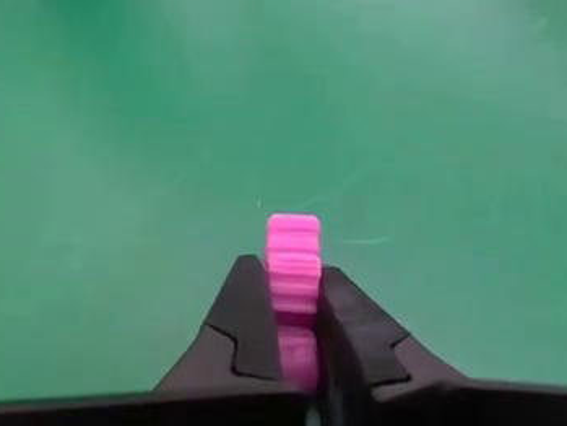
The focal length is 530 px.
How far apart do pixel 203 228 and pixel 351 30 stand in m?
0.075

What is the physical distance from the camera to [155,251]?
4.75 inches

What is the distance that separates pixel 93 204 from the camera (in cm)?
12.8

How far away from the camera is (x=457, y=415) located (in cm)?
4.5

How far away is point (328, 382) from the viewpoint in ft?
0.271

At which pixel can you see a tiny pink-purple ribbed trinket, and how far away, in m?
(291,256), 0.104 m

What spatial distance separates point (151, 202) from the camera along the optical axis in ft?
0.418

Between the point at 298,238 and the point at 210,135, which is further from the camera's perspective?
the point at 210,135

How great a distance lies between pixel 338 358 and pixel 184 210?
0.063 m

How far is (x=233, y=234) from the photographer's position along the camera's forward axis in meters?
0.122

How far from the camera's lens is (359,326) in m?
0.079

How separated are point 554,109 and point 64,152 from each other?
0.413ft

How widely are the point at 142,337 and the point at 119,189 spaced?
0.040 m

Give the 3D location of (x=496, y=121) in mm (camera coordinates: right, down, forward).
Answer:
(52, -23, 134)

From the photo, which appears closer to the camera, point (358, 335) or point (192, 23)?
point (358, 335)

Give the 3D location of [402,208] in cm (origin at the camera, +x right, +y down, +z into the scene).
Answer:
(2.7, -0.1, 12.3)

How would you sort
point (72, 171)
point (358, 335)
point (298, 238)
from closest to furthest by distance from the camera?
point (358, 335), point (298, 238), point (72, 171)

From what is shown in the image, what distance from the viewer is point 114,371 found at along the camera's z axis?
10.7 cm
